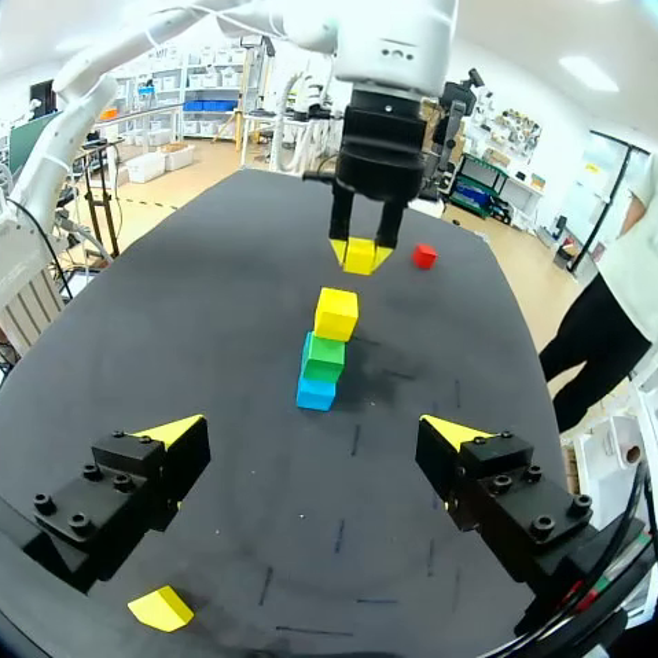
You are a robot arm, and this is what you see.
1. Which edge of the image, right or left, should be trimmed inward to remove the green cube @ (x=322, y=355) while keeping the red cube @ (x=422, y=256)?
left
2. If I poke the right side of the red cube @ (x=422, y=256), as seen in the image, does it move closer to the green cube @ (x=322, y=355)?
yes
3. If y counts upward from the bottom of the image, does max(y of the red cube @ (x=422, y=256), y of the green cube @ (x=322, y=355)) equal the y of the red cube @ (x=422, y=256)?
yes
